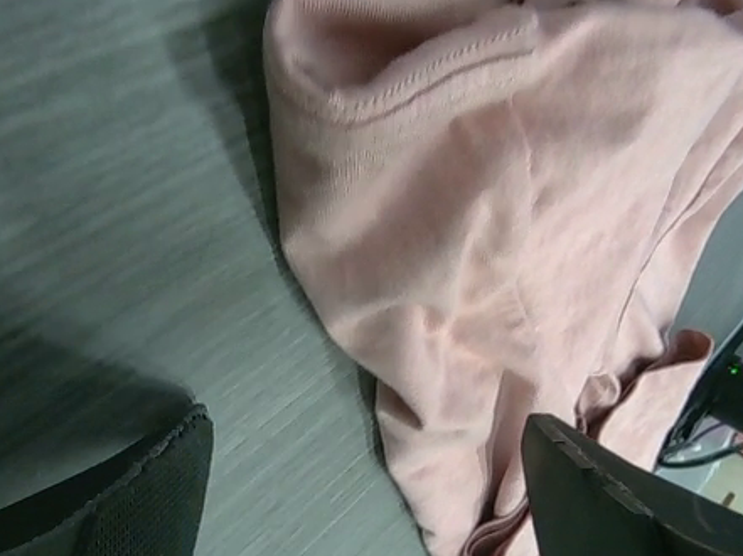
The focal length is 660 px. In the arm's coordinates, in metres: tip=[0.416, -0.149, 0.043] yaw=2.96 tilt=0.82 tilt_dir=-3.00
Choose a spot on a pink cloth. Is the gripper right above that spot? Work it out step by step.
Pink cloth: at (519, 181)
Spot straight below the gripper: (288, 360)
Offset right in the picture ≈ 0.048 m
Offset up in the picture ≈ 0.042 m
Picture right, in the arm's axes = (cos(yaw), sin(yaw)) = (cos(2.96), sin(2.96)) = (-0.984, 0.181)
Picture up, in the arm's axes = (-sin(yaw), cos(yaw)) = (-0.181, -0.984)
Move = offset right * picture right + offset up * picture up = 0.048 * (-0.984, 0.181) + 0.042 * (-0.181, -0.984) = (-0.055, -0.033) m
New position = tip + move = (0.416, -0.149) + (-0.055, -0.033) = (0.361, -0.182) m
Distance to move = sqrt((-0.055)^2 + (-0.033)^2) = 0.064 m
Lined up (within 0.02 m)? 0.064 >= 0.02, so no
